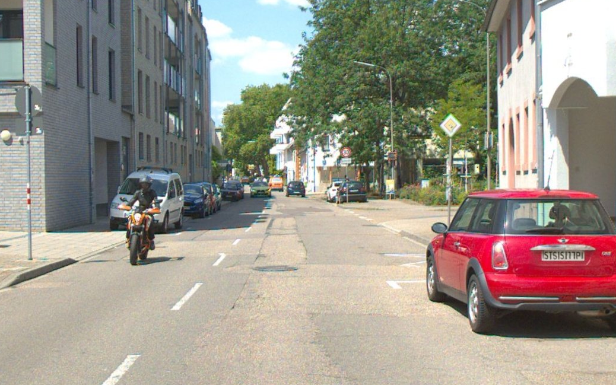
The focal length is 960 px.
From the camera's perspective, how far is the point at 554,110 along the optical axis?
20.1 metres

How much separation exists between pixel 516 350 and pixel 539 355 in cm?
27

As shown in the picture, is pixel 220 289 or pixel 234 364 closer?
pixel 234 364

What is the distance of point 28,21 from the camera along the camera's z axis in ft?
88.1

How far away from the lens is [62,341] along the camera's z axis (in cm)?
974

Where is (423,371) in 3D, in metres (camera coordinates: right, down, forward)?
(0.95, 1.40, 7.94)

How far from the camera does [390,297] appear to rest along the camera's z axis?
12.7 m

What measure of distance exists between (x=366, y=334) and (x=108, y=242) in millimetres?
16975

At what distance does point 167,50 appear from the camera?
63263mm

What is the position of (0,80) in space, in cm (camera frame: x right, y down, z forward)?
(-876, -305, 2700)

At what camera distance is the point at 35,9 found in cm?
2686

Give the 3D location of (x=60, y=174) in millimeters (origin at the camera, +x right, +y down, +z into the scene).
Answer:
(-7538, -535, 28909)

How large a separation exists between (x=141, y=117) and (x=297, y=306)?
35715 mm

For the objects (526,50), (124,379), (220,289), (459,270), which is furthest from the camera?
(526,50)

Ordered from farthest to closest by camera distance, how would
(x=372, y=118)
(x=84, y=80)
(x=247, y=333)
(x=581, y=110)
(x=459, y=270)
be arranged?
(x=372, y=118) > (x=84, y=80) > (x=581, y=110) > (x=459, y=270) > (x=247, y=333)

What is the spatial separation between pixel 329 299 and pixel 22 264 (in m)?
7.93

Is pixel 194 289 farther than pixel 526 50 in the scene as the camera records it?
No

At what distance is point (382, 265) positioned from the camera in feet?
57.6

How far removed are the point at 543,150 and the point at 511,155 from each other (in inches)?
445

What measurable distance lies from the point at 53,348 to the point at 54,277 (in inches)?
318

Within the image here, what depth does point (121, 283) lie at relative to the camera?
15216 mm

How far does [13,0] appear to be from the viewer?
28831 millimetres

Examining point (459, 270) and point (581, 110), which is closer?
point (459, 270)
